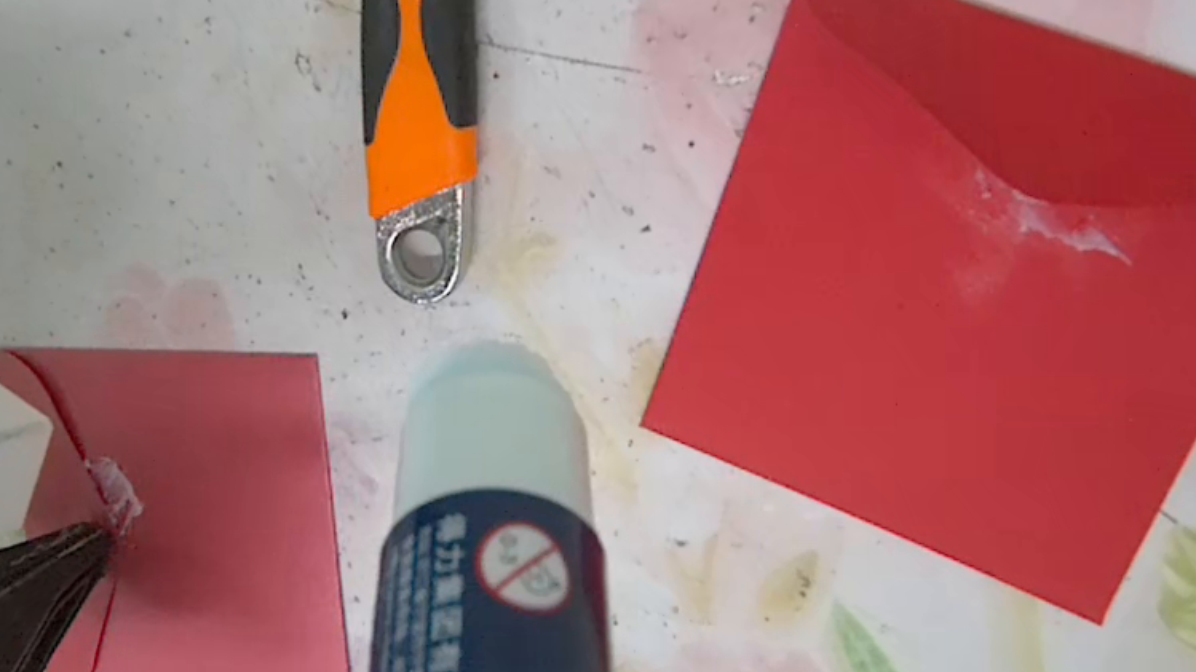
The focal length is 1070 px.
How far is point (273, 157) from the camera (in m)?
0.282
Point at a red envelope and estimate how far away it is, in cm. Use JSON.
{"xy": [1013, 222], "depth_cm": 22.9}
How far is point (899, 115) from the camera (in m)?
0.231
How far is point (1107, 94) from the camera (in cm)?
21.8
